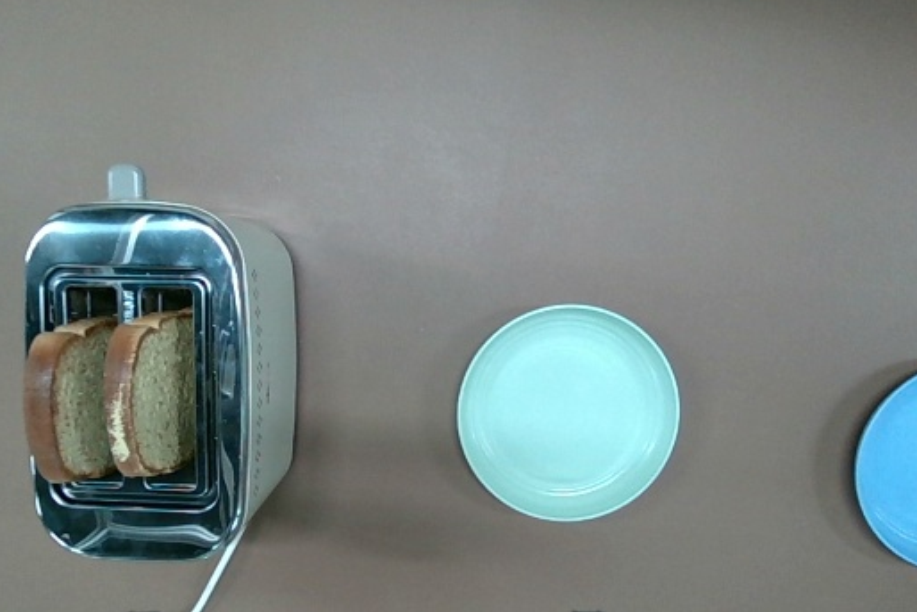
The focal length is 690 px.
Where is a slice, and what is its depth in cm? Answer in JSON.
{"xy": [63, 407], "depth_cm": 43.3}
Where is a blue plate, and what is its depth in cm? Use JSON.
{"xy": [916, 466], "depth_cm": 63.1}
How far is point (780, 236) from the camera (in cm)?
61.5
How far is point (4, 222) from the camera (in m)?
0.639
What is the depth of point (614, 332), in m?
0.621
